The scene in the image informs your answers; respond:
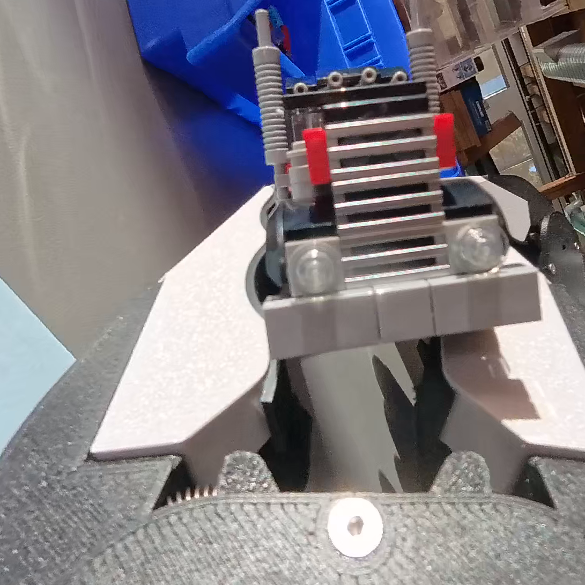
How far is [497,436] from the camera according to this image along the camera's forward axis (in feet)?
0.211

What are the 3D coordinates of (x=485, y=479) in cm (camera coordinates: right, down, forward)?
(2.7, 2.4, 5.8)

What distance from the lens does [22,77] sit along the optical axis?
135 millimetres

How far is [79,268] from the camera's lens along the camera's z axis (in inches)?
5.23

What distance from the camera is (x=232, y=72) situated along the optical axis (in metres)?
0.181

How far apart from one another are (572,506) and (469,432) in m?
0.016

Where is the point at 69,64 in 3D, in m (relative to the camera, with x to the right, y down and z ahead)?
(-0.074, -0.080, 0.152)

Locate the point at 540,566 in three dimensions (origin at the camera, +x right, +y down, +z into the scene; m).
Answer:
(0.028, 0.029, 0.048)

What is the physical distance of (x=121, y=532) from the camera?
0.201 feet

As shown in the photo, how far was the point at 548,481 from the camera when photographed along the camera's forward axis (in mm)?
58

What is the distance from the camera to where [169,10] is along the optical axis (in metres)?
0.175

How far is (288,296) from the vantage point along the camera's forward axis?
6.8cm

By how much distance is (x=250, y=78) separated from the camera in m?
0.188

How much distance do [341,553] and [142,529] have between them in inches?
0.92
